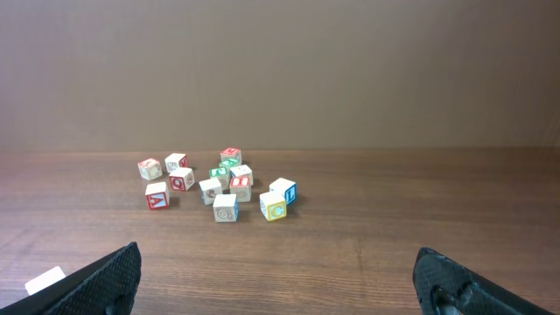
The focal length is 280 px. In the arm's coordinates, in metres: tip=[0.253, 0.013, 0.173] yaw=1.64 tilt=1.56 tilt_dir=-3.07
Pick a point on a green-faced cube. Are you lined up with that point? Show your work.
Green-faced cube: pixel (219, 173)
Going straight down, the gripper lands: below the image
Offset right in the image ≈ -0.109 m
Offset up in the image ≈ 0.353 m
Image right, in the arm's axes = (cos(yaw), sin(yaw)) = (cos(1.64), sin(1.64)) = (-0.069, 0.998)
Image up, in the arm's axes = (-sin(yaw), cos(yaw)) = (-0.998, -0.069)
Move = offset right × image right + offset up × image up = -0.109 × (-0.069, 0.998) + 0.353 × (-0.998, -0.069) = (-0.345, -0.133) m
Goal = tip + move = (0.253, 0.013) + (-0.345, -0.133) = (-0.092, -0.120) m
Distance to move = √((-0.345)² + (-0.133)²) = 0.370 m
Lined up (within 0.02 m)? 0.370 ≥ 0.02, so no
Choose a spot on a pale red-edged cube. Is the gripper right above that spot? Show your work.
Pale red-edged cube: pixel (181, 176)
Going straight down, the gripper lands: below the image
Offset right in the image ≈ -0.174 m
Offset up in the image ≈ 0.353 m
Image right, in the arm's axes = (cos(yaw), sin(yaw)) = (cos(1.64), sin(1.64)) = (-0.069, 0.998)
Image up, in the arm's axes = (-sin(yaw), cos(yaw)) = (-0.998, -0.069)
Move = offset right × image right + offset up × image up = -0.174 × (-0.069, 0.998) + 0.353 × (-0.998, -0.069) = (-0.340, -0.198) m
Goal = tip + move = (0.253, 0.013) + (-0.340, -0.198) = (-0.087, -0.185) m
Distance to move = √((-0.340)² + (-0.198)²) = 0.393 m
Lined up (within 0.02 m)? 0.393 ≥ 0.02, so no
